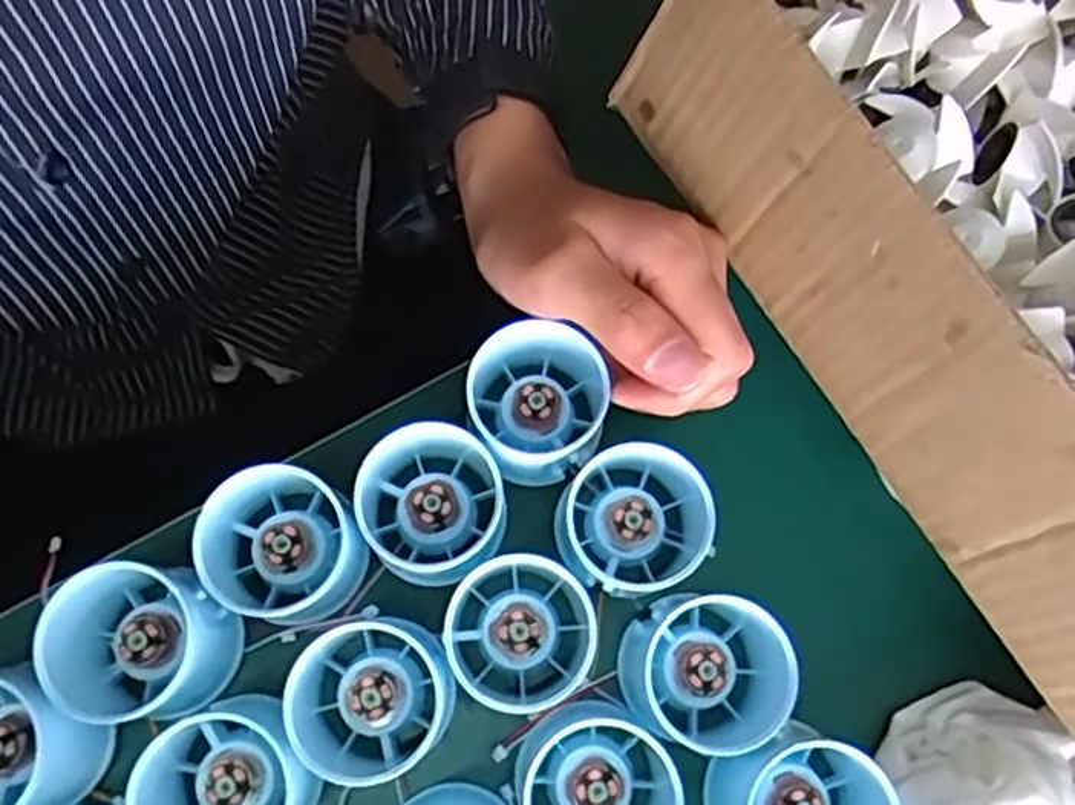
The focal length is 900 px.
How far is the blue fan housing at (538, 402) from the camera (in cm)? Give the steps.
Edge pixels: (538, 319), (538, 487)
Actual size ≈ 6.5 cm
Size in pixels = 487 − 319 = 168 px
Depth = focal length × actual size / size in pixels = 900 × 6.5 / 168 = 34.8 cm
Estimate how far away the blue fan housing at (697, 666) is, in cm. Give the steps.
Edge pixels: (618, 675), (799, 675)
Actual size ≈ 6.5 cm
Size in pixels = 799 − 618 = 181 px
Depth = focal length × actual size / size in pixels = 900 × 6.5 / 181 = 32.3 cm
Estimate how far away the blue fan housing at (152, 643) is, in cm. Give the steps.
Edge pixels: (32, 643), (245, 643)
Actual size ≈ 7.5 cm
Size in pixels = 245 − 32 = 213 px
Depth = focal length × actual size / size in pixels = 900 × 7.5 / 213 = 31.7 cm
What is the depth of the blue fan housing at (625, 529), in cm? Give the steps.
Edge pixels: (554, 519), (716, 519)
Actual size ≈ 6.0 cm
Size in pixels = 716 − 554 = 162 px
Depth = focal length × actual size / size in pixels = 900 × 6.0 / 162 = 33.3 cm
